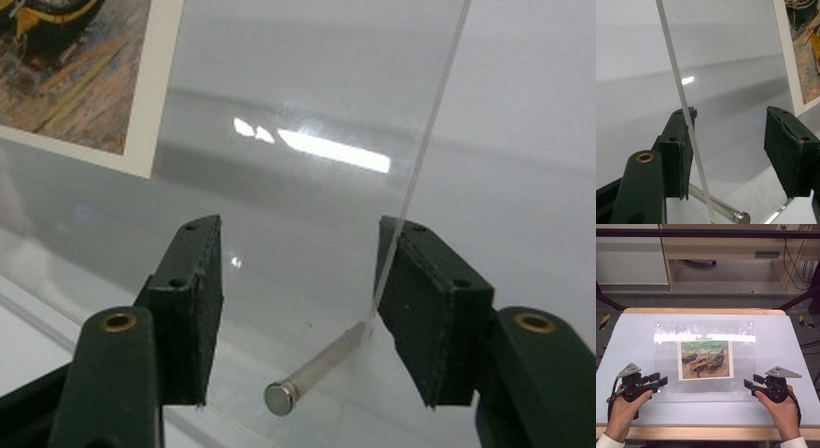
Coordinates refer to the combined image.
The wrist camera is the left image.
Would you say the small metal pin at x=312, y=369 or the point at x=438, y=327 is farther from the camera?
small metal pin at x=312, y=369
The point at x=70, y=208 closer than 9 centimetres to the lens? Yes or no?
no
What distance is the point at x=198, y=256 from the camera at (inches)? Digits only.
3.4
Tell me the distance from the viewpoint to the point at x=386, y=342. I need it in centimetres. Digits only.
15.8
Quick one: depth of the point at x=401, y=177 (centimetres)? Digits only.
20.5
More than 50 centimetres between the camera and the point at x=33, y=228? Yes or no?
no
